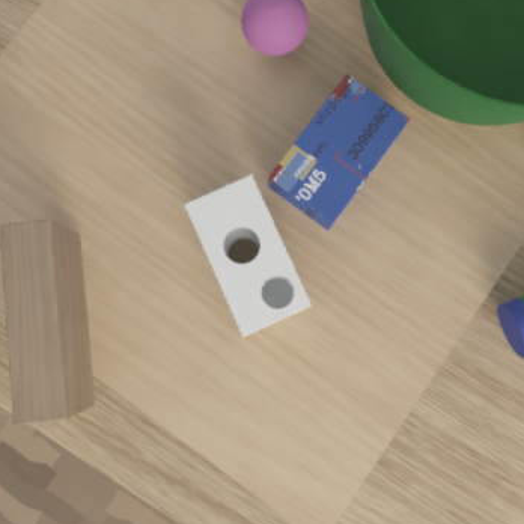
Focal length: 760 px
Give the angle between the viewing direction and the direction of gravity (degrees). Around 5°.
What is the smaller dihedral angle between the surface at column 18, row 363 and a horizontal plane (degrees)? Around 0°.
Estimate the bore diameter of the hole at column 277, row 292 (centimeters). Around 2.5 cm.
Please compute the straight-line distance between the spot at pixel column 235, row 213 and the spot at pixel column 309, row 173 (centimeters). Around 7.3 cm.
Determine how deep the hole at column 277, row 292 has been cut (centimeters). Around 2.8 cm.
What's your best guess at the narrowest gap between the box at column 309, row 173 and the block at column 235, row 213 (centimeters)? Around 1.3 cm.
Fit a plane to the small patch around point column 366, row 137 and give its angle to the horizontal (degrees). Around 0°.
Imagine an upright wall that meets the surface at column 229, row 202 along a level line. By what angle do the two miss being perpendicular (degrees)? Around 0°.
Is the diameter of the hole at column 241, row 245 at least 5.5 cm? No.
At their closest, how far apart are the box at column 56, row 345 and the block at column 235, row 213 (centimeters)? Around 9.6 cm.
